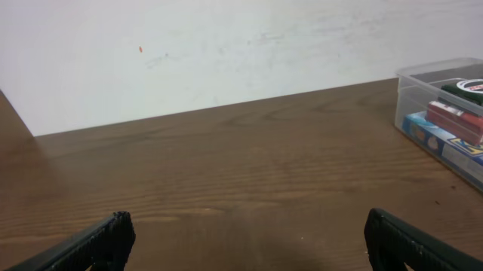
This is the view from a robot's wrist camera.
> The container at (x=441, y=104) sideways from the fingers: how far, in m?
0.284 meters right
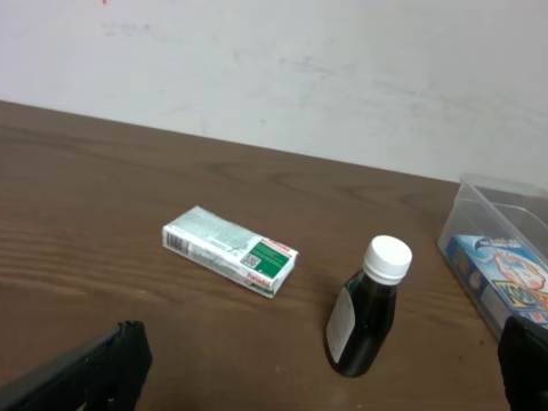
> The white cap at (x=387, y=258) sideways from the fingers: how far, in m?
0.048 meters right
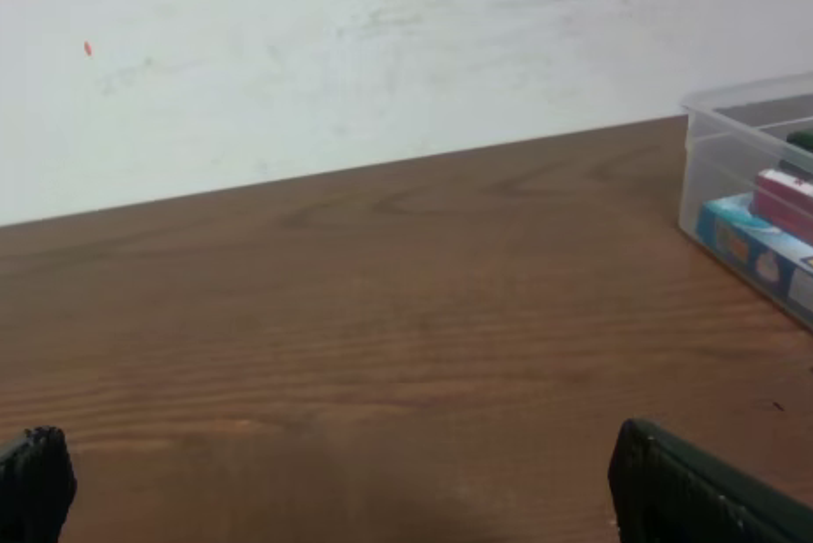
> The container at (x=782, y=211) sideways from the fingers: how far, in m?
0.280 meters right
